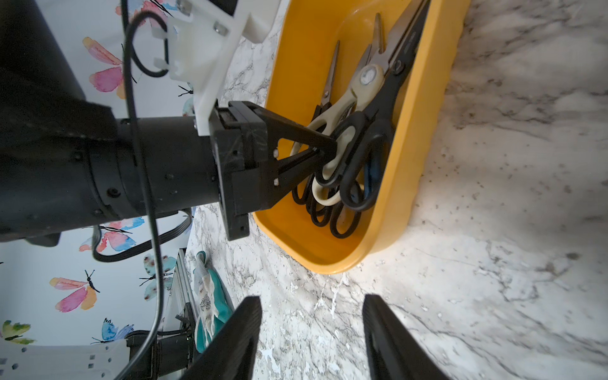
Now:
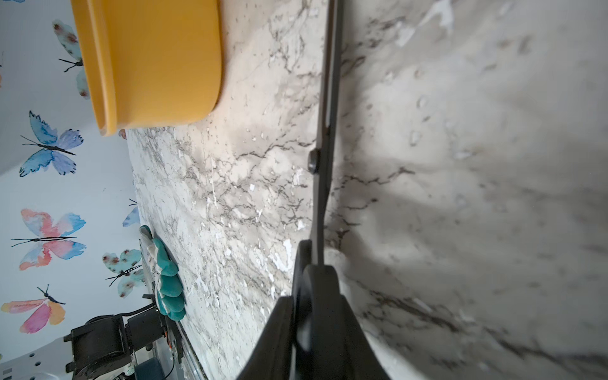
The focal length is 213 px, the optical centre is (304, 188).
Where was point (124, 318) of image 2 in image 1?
[158, 338]
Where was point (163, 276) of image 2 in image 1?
[218, 320]
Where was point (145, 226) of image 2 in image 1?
[202, 252]
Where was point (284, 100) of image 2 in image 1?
[489, 313]
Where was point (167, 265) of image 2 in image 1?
[225, 311]
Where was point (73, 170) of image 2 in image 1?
hidden
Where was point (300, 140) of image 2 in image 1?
[504, 361]
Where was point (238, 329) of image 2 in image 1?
out of view
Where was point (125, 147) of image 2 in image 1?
hidden
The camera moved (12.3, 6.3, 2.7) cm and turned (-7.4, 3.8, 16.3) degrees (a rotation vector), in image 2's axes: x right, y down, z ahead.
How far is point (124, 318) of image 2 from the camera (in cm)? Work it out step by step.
In image 1: (158, 338)
Lens distortion: small, but non-square pixels can throw off triangulation
Estimated depth ≈ 44.8 cm
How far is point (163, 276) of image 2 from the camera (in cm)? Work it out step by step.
In image 1: (218, 320)
Lens distortion: small, but non-square pixels can throw off triangulation
Estimated depth ≈ 35.9 cm
